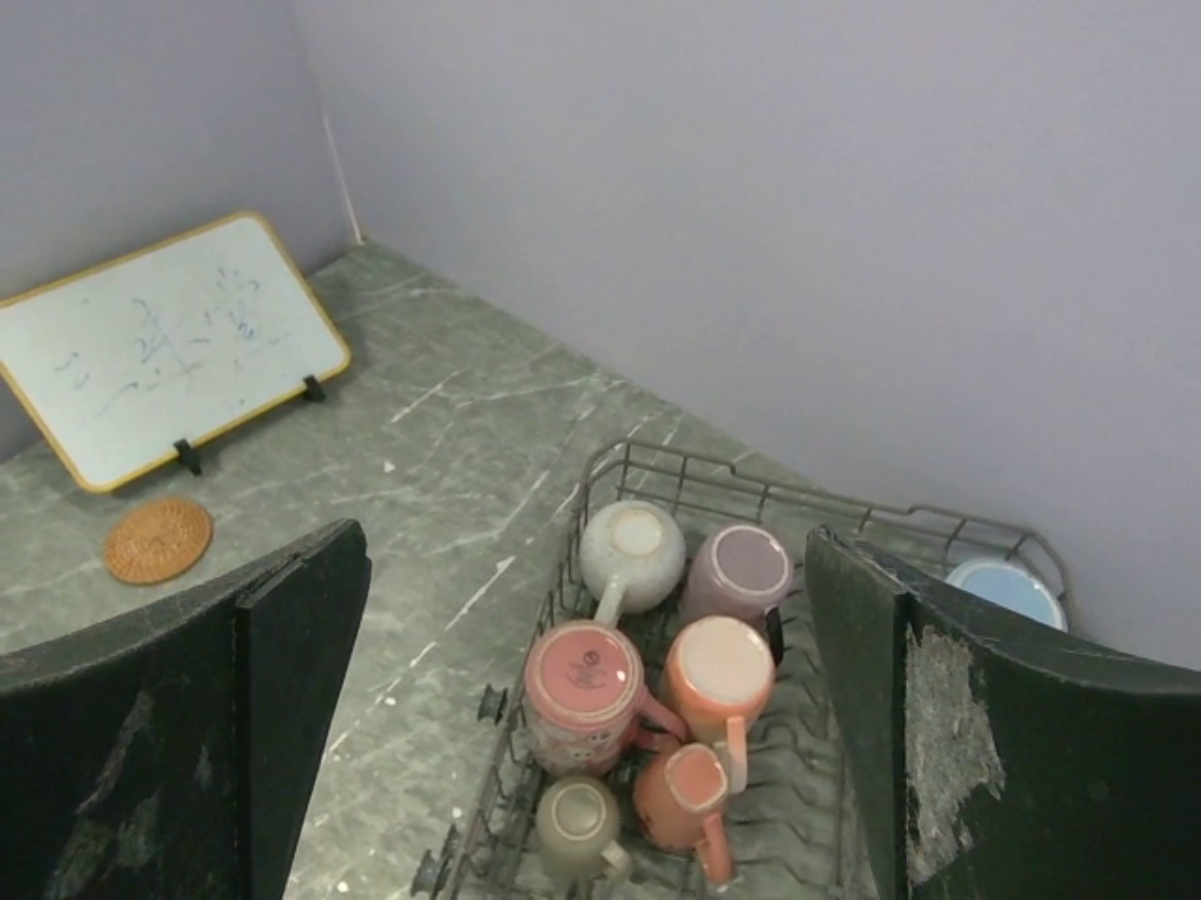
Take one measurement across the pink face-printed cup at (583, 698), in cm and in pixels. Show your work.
Actual span ≈ 9.0 cm
Edges: (528, 722), (642, 673)
Span in pixels = √((642 - 528)² + (722 - 673)²) = 124 px
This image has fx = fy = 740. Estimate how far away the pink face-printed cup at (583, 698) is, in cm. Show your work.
Depth = focal length × actual span / span in pixels = 740 × 9.0 / 124 = 53.7 cm
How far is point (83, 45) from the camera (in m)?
0.69
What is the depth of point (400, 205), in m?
0.97
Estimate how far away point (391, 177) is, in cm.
94.3
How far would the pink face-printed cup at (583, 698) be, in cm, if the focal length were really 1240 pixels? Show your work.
Depth = focal length × actual span / span in pixels = 1240 × 9.0 / 124 = 90.0 cm
